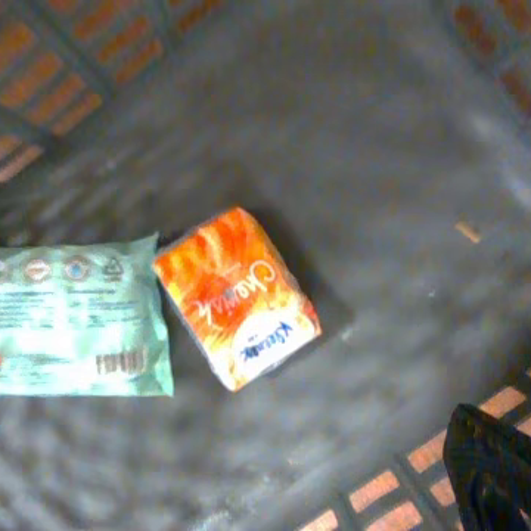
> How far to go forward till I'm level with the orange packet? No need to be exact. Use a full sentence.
Moving straight along its axis, the tool tip reaches the level of the orange packet after 123 millimetres.
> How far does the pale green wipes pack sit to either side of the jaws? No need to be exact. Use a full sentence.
The left/right displacement of the pale green wipes pack relative to the tool tip is 79 millimetres left.
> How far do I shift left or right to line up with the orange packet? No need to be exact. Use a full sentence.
Taken left-right from the claw, the orange packet is located 14 millimetres right.
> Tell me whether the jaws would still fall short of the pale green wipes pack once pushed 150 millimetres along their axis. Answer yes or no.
No.
